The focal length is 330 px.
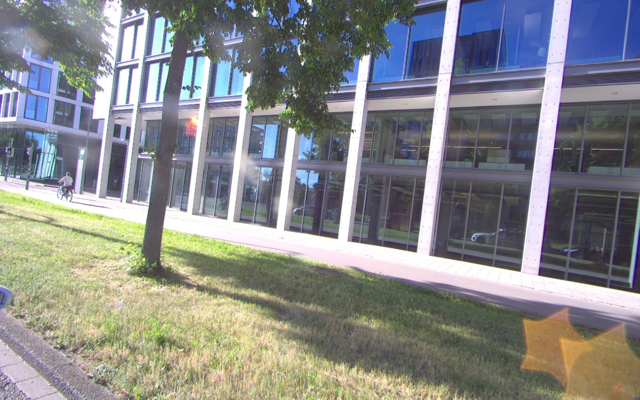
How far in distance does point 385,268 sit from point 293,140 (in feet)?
32.4

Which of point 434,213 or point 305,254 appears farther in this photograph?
point 434,213

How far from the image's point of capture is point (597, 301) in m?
8.49

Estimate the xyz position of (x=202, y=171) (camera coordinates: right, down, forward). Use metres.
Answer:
(-7.76, -2.34, 21.51)

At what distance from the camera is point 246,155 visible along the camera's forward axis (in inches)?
769

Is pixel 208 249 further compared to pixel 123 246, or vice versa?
pixel 208 249

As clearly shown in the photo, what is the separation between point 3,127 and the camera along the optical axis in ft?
141

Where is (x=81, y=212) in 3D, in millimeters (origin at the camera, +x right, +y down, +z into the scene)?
(-10740, 162, 14697)

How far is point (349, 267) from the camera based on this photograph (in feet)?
30.1

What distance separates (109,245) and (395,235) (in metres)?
21.8

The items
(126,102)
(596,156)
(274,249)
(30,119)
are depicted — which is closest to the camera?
(274,249)

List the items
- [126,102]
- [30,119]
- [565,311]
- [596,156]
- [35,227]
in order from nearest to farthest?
1. [565,311]
2. [35,227]
3. [596,156]
4. [126,102]
5. [30,119]

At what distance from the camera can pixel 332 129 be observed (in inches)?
233

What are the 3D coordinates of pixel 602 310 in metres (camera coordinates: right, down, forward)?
(6.43, 2.23, 7.53)

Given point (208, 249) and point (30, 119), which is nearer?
point (208, 249)

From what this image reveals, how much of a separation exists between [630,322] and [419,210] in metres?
9.41

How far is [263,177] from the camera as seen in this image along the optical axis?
2099cm

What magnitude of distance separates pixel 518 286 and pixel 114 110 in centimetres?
3051

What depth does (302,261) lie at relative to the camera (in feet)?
28.4

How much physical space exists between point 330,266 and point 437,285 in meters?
2.73

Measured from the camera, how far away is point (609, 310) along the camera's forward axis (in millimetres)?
7628

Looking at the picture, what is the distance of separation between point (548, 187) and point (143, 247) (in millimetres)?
12768

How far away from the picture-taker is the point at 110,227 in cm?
1027
